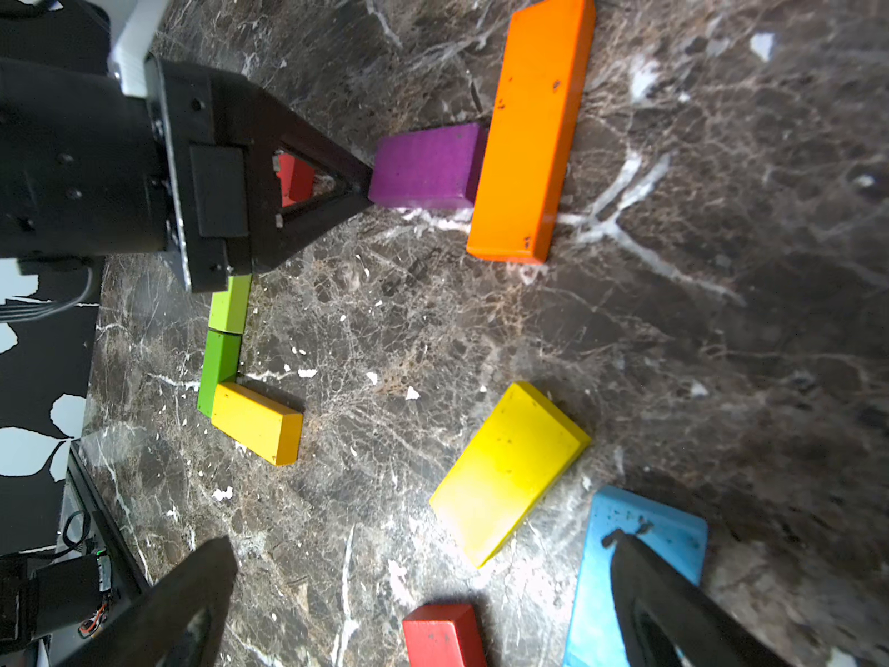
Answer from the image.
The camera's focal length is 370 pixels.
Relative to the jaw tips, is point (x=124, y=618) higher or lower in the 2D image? lower
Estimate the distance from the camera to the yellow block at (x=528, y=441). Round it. approx. 5 inches
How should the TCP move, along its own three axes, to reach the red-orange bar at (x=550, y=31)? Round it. right: 2 inches, up: 5 inches and forward: 4 inches
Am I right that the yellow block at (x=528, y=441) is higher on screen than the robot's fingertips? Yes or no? yes
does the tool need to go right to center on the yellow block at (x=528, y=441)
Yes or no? yes
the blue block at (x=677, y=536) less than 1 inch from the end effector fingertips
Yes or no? no
